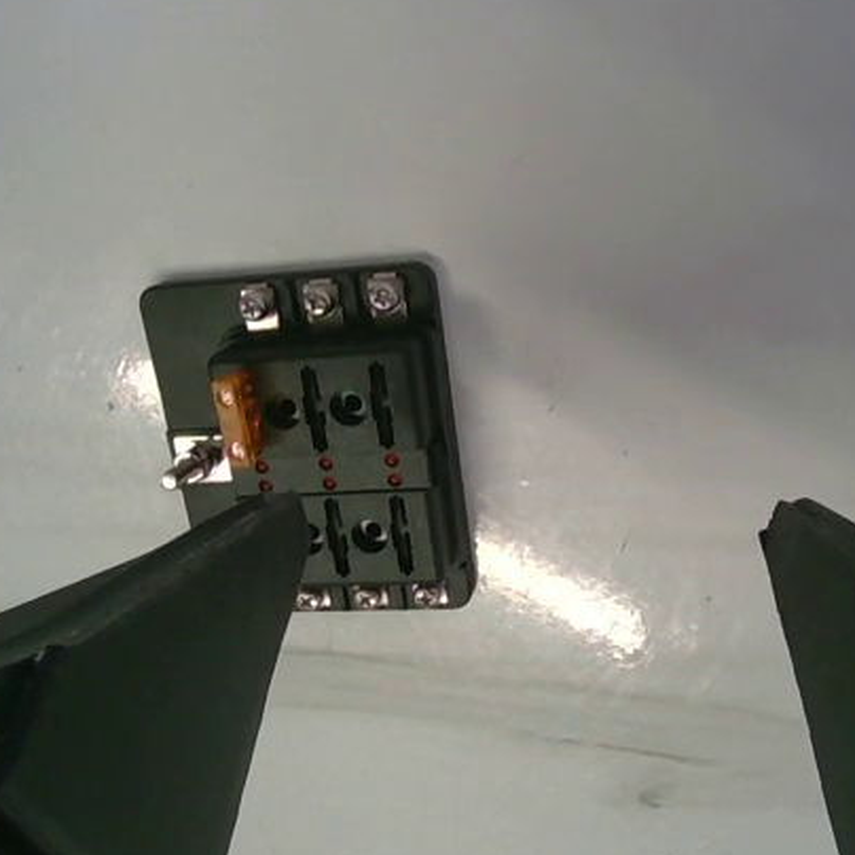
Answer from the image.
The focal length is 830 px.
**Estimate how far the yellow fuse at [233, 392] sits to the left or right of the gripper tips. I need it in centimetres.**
left by 6.1

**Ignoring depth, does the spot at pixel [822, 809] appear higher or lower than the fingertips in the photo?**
lower

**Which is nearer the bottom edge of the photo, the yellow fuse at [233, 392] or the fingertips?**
the fingertips

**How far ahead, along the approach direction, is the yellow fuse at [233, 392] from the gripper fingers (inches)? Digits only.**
1.3

